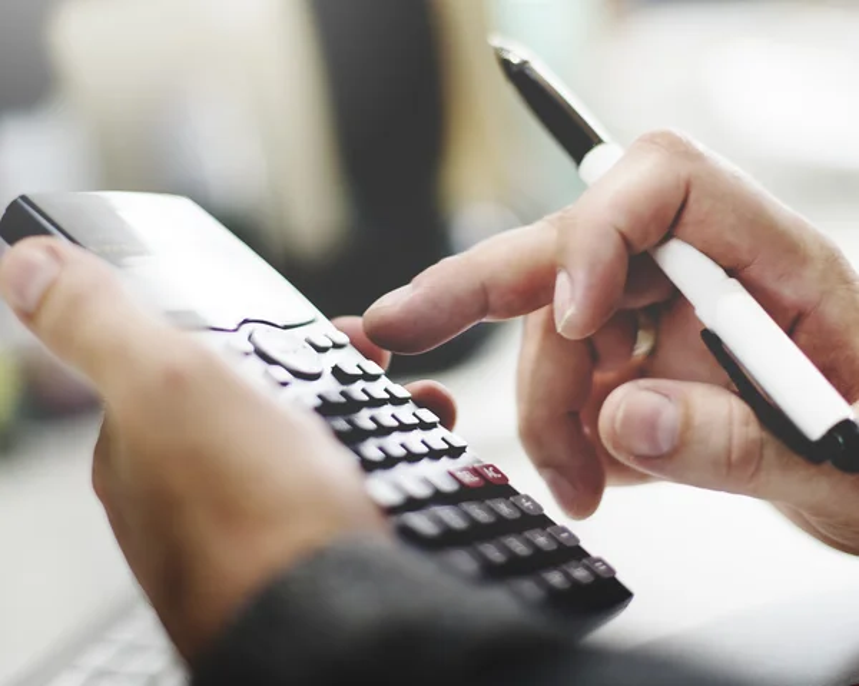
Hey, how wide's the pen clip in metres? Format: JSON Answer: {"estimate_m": 0.004}
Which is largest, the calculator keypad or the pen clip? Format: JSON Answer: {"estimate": "calculator keypad"}
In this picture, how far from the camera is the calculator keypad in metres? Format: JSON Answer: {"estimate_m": 0.311}
